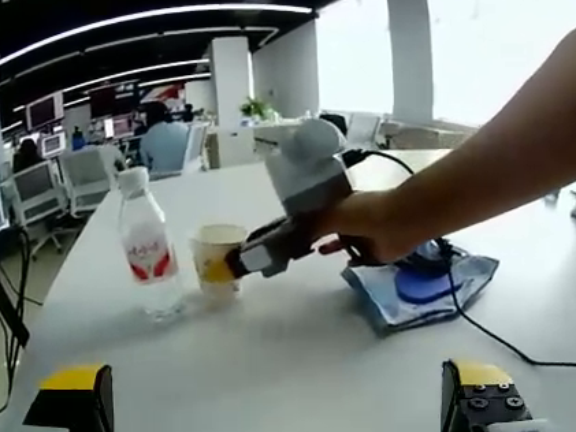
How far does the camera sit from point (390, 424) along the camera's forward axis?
0.585ft

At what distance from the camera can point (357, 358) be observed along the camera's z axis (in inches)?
9.84

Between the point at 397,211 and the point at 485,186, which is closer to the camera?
the point at 485,186

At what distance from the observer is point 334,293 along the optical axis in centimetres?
35.0

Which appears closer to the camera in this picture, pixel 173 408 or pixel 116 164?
pixel 173 408

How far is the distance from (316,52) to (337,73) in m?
0.695

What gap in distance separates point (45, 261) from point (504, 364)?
3.105 meters

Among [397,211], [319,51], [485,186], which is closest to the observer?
[485,186]

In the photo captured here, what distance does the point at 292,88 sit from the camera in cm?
530.2

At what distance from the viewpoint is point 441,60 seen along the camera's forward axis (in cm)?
238.9

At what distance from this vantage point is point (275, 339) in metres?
0.279

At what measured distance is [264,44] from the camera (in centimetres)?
588.5

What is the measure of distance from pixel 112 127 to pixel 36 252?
1662 mm

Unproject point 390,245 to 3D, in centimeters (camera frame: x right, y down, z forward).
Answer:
(8.9, 2.4, 23.8)

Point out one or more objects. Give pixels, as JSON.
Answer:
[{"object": "black cable", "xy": [501, 339]}]

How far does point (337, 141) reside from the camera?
0.239 metres

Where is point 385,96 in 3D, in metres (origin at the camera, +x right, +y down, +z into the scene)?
(1.251, -1.548, 3.353)

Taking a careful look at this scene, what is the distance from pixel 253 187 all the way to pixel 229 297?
49.5cm
